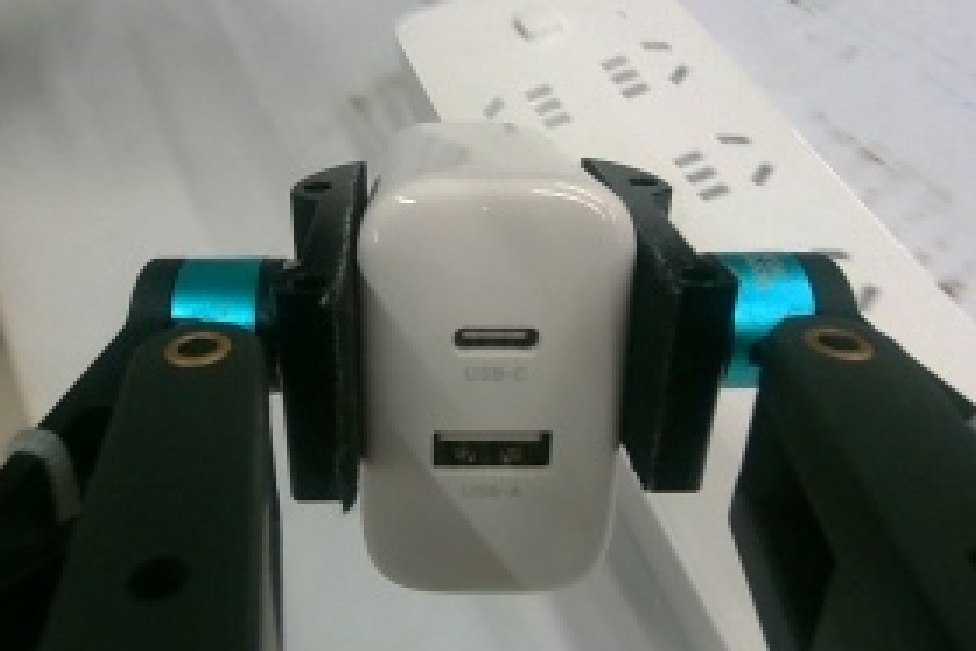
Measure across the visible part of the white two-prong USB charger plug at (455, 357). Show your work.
Actual span ~ 3.2 cm
Opposite edges: (365, 357), (620, 357)
Apparent span = 620 - 365 = 255 px
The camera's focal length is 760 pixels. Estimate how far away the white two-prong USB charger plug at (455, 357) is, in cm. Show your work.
Distance = focal length * actual span / apparent span = 760 * 3.2 / 255 = 9.5 cm
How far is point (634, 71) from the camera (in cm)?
22.8
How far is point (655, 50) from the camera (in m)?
0.231
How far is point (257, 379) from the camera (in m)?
0.073
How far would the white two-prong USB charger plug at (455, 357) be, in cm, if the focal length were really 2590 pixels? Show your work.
Distance = focal length * actual span / apparent span = 2590 * 3.2 / 255 = 32.5 cm
